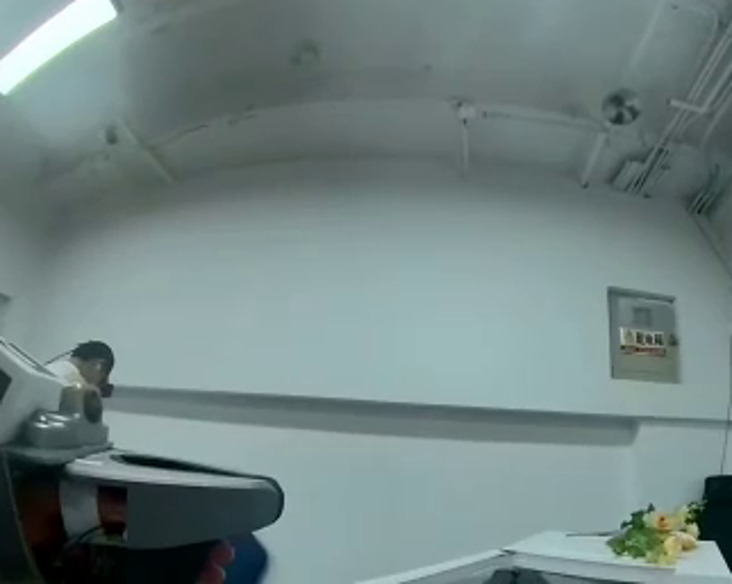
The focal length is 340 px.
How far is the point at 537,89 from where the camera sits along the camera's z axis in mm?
1799

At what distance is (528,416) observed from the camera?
1.538m

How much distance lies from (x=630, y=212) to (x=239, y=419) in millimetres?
2691

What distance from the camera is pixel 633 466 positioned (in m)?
1.225

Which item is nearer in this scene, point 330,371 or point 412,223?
point 330,371

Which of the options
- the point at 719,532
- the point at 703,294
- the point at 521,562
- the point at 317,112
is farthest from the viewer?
the point at 317,112

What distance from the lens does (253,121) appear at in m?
2.399

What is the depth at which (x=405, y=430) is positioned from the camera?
5.513 ft

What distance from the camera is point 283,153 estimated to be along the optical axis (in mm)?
2577

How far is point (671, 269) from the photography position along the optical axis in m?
1.578

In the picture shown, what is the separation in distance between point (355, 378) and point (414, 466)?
21.16 inches

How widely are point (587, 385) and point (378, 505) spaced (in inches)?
49.10

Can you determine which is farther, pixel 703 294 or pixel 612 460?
pixel 703 294

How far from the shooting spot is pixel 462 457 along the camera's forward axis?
1.538 meters

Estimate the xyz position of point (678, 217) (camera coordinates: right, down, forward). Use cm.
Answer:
(198.1, -68.1, 174.3)

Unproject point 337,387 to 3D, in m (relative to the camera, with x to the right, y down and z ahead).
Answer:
(-0.155, 0.461, 1.746)

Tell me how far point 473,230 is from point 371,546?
1813mm

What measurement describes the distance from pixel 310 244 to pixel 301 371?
76.8 cm

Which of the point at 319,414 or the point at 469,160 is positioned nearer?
the point at 319,414

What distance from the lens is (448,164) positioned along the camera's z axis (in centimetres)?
228.9

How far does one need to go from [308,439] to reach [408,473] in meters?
0.569

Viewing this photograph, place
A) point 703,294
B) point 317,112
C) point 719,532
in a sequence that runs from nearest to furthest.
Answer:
point 719,532 < point 703,294 < point 317,112

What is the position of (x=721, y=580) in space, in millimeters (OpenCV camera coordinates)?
(486, 403, 189)
